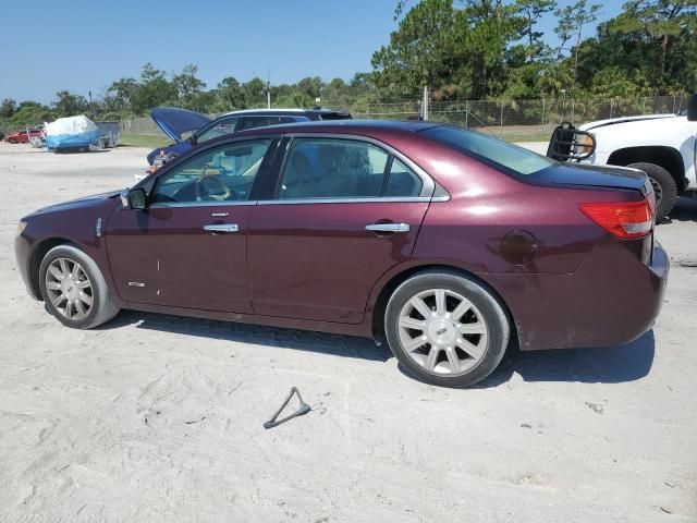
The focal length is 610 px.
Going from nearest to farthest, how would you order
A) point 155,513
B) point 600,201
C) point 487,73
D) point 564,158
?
point 155,513 → point 600,201 → point 564,158 → point 487,73

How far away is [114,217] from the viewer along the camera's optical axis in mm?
4605

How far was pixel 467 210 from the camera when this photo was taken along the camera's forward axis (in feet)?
11.3

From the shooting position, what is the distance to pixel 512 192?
134 inches

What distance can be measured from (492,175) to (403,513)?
1.89m

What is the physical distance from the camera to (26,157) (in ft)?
103

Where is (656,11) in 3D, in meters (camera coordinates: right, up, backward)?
(26.26, 21.34, -52.16)

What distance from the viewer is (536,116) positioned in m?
36.7

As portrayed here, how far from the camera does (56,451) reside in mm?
3152

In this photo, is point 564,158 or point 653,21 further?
point 653,21

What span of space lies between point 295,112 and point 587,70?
164 feet

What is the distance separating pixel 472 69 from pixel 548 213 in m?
45.3

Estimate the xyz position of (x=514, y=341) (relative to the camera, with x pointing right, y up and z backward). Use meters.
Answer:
(1.07, -0.52, -3.94)

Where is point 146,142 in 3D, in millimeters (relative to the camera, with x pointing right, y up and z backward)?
(-14073, 8307, -42562)

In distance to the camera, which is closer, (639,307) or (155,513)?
(155,513)

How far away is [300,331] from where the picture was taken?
4.71 m

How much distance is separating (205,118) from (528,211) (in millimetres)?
12108

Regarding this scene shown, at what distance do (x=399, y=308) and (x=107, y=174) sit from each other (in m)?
17.0

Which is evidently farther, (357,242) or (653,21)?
(653,21)

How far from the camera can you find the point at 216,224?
13.6 feet

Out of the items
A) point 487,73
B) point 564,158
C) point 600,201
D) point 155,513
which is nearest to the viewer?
point 155,513

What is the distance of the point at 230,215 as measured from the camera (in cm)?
411

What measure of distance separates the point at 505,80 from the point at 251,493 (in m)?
49.9
